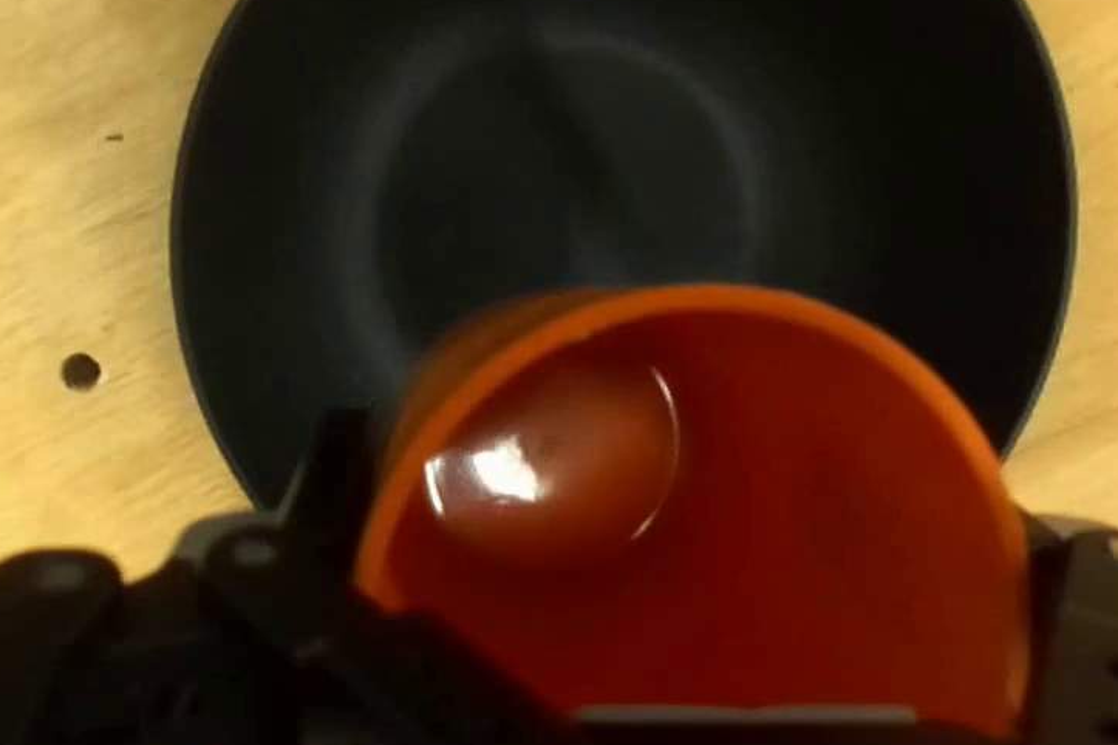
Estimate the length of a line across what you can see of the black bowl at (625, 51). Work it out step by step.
True size ≈ 16.9 cm
Edges: (180, 159), (1058, 94)
Apparent size = sqrt((1058 - 180)^2 + (159 - 94)^2) = 880 px
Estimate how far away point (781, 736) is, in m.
0.094
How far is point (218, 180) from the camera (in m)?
0.224
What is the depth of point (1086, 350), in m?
0.289
